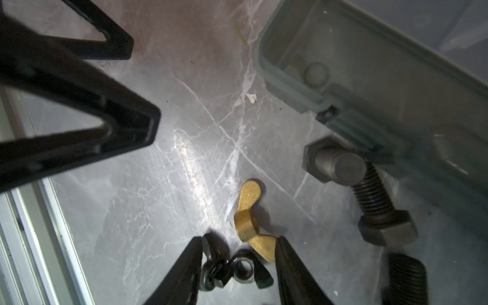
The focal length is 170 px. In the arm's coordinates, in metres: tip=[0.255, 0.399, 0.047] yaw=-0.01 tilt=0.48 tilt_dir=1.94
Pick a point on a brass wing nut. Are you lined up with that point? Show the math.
Brass wing nut: pixel (263, 243)
Going straight down, the gripper lands at: (242, 230)
Gap right in the picture: about 0.013 m
Gap up in the picture: about -0.008 m
Picture right, in the arm's axes = (cos(yaw), sin(yaw)) = (cos(-0.01), sin(-0.01)) = (1.000, -0.010)
Picture up, in the arm's axes = (-sin(yaw), cos(yaw)) = (0.010, 1.000)
Move = gap right * picture right + gap up * picture up = 0.013 * (1.000, -0.010) + (-0.008) * (0.010, 1.000) = (0.013, -0.008) m
Goal = tip + move = (0.255, 0.399) + (0.013, -0.008) = (0.268, 0.391) m
Distance to move = sqrt(0.013^2 + (-0.008)^2) = 0.015 m
Lined up (within 0.02 m)? 0.015 < 0.02, so yes
